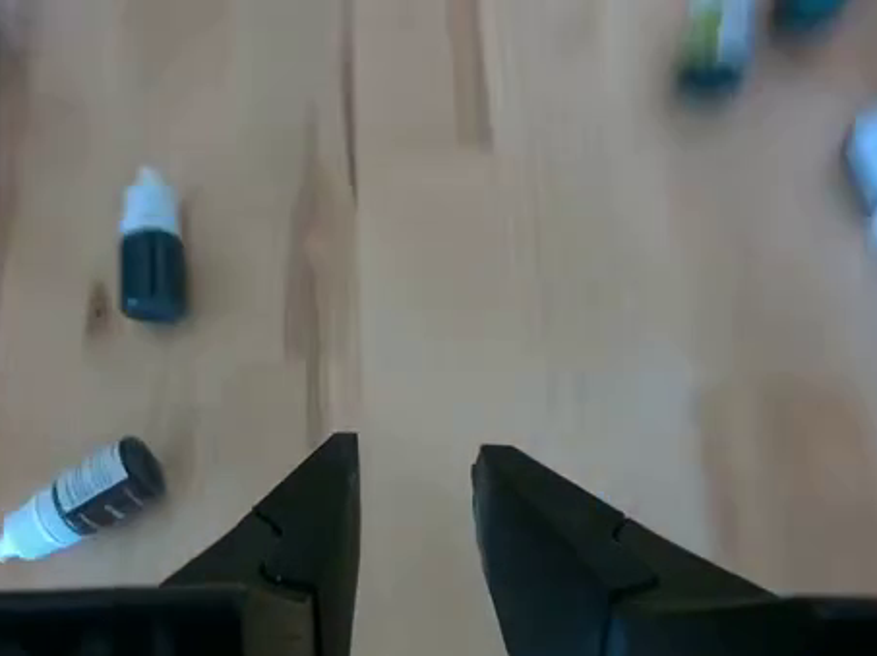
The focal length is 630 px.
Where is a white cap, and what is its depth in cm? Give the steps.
Location: (151, 202)
Endpoints: (126, 201), (177, 201)
Size in the image = 177 - 126 = 51 px
Real size ≈ 1.5 cm
Distance = focal length × real size / size in the image = 630 × 1.5 / 51 = 18.5 cm
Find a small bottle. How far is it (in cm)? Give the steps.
Location: (99, 492)
Endpoints: (57, 482), (90, 534)
Size in the image = √((90 - 57)² + (534 - 482)²) = 62 px
Real size ≈ 1.7 cm
Distance = focal length × real size / size in the image = 630 × 1.7 / 62 = 17.3 cm
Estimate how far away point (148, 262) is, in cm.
18.4
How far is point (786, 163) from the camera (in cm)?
18.1
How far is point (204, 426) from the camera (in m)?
0.18
